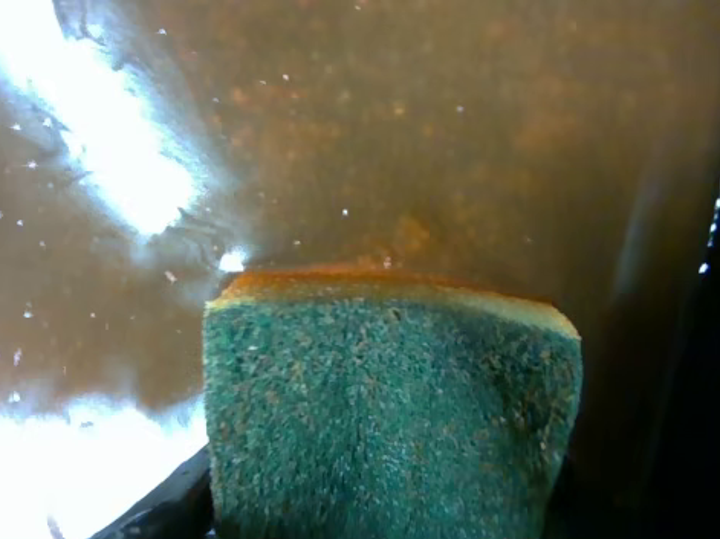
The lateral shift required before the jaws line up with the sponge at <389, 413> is 0.2 centimeters to the right.
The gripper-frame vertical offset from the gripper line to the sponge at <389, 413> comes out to 2.6 centimeters up.
